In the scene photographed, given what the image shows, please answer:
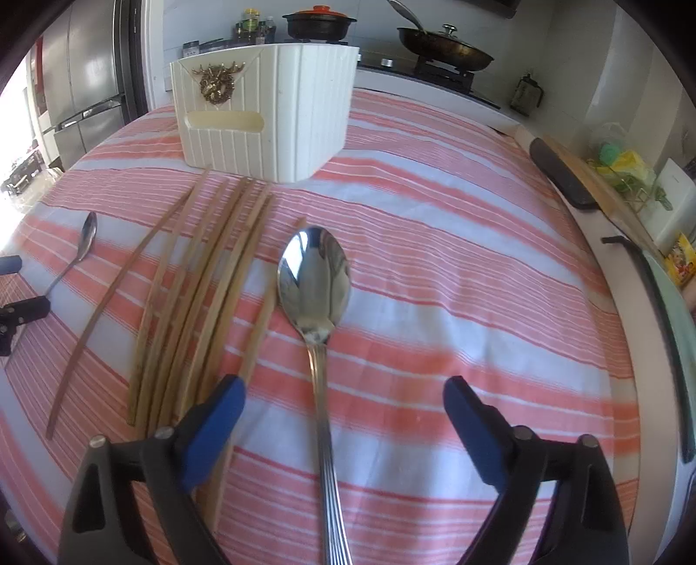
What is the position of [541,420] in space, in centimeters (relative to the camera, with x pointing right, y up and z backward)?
(12.5, -7.6, -12.2)

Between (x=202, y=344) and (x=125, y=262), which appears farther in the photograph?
(x=125, y=262)

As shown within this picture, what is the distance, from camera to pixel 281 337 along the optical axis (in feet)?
0.452

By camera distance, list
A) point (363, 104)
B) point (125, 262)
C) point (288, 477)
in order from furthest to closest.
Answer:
point (363, 104)
point (125, 262)
point (288, 477)

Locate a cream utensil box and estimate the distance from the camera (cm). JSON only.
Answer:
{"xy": [265, 121], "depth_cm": 16.5}

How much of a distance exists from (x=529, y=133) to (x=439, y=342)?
1.941ft

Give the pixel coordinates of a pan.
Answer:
[443,47]

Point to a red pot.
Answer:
(319, 21)

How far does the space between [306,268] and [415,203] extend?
0.132m

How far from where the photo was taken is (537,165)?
0.372 meters

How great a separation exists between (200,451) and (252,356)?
0.067 meters

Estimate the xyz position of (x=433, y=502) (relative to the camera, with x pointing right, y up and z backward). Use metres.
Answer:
(0.043, -0.096, -0.095)

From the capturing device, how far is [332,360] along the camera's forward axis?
134 millimetres

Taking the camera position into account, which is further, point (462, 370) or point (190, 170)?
point (190, 170)

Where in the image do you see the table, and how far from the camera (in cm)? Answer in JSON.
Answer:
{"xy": [457, 243], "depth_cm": 19.7}

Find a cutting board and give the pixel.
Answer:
(583, 178)

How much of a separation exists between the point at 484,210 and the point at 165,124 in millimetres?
498

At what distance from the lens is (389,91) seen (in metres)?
0.484

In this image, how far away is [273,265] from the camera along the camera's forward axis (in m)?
0.163

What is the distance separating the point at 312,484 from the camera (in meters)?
0.099

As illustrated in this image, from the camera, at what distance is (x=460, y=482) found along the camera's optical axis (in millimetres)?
101

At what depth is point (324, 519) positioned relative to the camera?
0.089 meters
